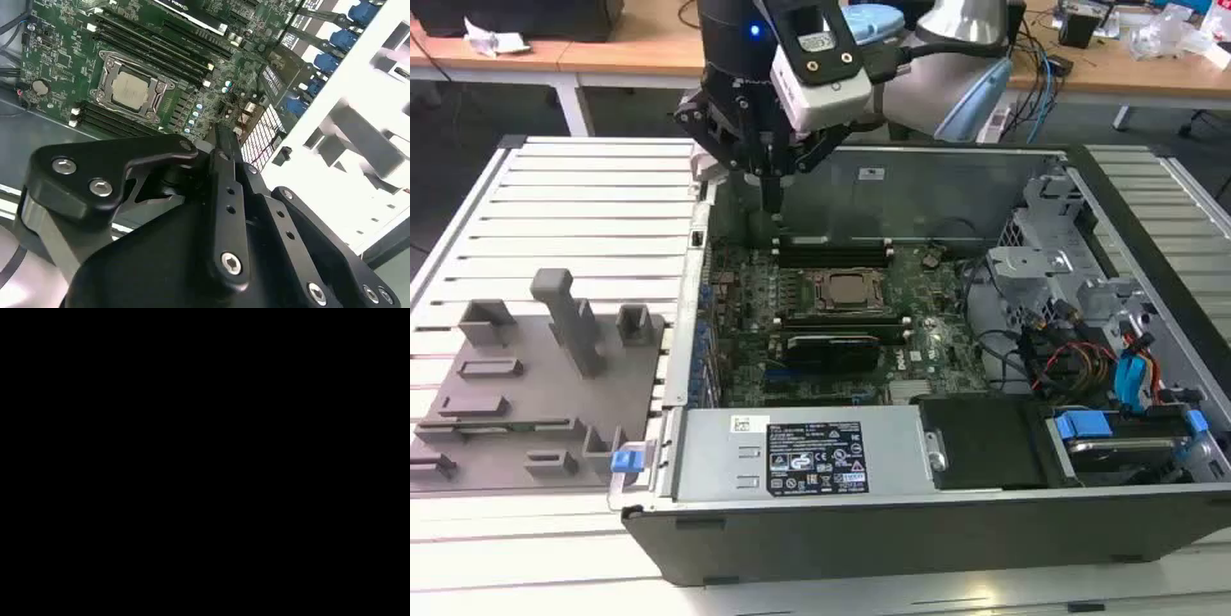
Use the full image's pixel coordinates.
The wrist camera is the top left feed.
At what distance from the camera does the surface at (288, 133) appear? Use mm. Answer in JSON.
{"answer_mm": 207}
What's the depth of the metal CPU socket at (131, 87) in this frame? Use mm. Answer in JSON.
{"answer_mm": 334}
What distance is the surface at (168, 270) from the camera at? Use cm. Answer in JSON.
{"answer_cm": 6.4}
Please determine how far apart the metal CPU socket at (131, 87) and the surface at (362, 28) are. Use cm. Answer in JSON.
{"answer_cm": 26.0}
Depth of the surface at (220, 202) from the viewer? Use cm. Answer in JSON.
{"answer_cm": 8.6}
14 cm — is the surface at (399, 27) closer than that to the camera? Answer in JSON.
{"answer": false}
